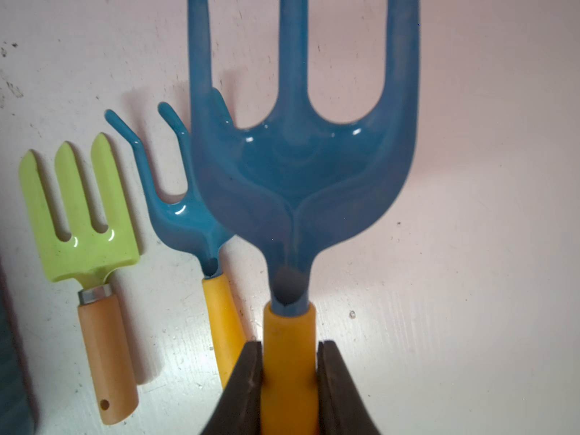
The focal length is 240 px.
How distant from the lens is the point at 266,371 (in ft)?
0.237

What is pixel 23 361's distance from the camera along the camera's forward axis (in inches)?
7.60

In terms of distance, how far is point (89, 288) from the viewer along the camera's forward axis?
0.577 ft

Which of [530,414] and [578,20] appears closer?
[578,20]

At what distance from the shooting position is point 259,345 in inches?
3.09

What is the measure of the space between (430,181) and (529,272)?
0.334 feet

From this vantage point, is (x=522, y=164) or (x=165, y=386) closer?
(x=522, y=164)

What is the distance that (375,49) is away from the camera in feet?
0.538

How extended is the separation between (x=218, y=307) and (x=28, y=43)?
21.0 cm

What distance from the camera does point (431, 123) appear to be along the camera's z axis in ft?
0.552

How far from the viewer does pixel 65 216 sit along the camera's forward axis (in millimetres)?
181

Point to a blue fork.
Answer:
(297,169)

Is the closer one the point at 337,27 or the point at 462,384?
the point at 337,27

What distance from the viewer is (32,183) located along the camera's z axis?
0.571 ft

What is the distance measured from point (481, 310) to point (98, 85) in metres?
0.316

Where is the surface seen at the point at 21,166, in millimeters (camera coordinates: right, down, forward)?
(-187, -33, 173)

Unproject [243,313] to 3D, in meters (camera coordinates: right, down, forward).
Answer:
(-0.035, 0.068, 0.187)

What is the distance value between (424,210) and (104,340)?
239 millimetres
